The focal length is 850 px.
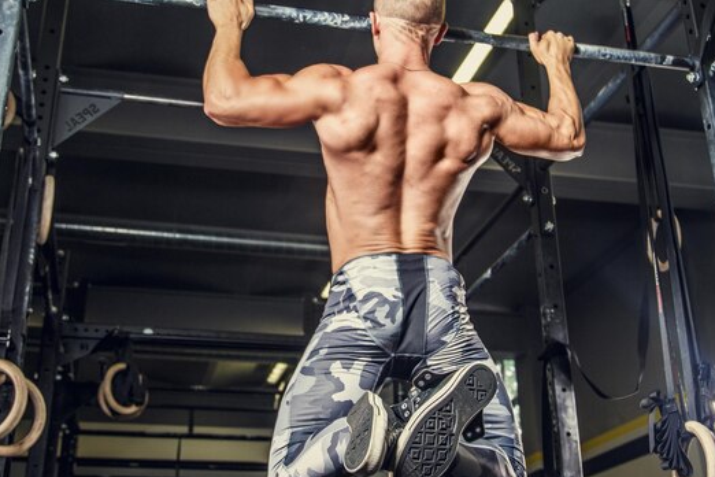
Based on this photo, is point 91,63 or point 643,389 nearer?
point 91,63

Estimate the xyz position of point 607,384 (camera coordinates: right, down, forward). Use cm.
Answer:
(258, 150, 873)

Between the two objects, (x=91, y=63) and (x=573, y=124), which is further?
(x=91, y=63)

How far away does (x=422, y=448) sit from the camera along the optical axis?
1.91 metres

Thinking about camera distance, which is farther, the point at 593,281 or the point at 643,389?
the point at 593,281

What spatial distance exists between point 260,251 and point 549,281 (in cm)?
318

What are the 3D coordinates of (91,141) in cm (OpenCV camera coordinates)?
(-191, -69, 619)

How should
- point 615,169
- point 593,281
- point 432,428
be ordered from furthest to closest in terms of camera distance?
point 593,281, point 615,169, point 432,428

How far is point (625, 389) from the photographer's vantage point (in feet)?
27.4

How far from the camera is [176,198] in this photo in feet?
25.5

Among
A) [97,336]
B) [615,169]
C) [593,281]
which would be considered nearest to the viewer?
[97,336]

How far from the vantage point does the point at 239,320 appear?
9856 millimetres

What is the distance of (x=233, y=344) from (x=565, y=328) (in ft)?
11.1

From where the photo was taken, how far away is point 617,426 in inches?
326

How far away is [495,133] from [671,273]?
88 centimetres

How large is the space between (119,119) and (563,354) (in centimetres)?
397

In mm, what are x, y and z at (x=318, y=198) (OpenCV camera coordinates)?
(-352, -365, 7742)

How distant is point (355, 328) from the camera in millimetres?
2190

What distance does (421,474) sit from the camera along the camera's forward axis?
1.91 metres

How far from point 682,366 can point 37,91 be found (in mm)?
2651

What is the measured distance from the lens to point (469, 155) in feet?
7.77

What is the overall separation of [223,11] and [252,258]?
660 cm

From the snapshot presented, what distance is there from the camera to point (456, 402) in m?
1.97
